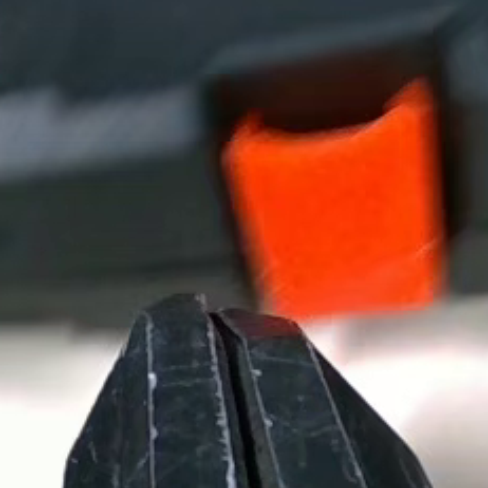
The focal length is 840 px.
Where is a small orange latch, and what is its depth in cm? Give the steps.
Location: (339, 205)
Endpoints: (242, 232), (438, 189)
Apparent size = √((438 − 242)² + (232 − 189)²) = 201 px
True size ≈ 3.3 cm
Depth = focal length × true size ÷ apparent size = 840 × 3.3 ÷ 201 = 13.8 cm
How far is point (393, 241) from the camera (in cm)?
14.1
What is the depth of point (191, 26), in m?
0.141
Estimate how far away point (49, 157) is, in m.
0.139
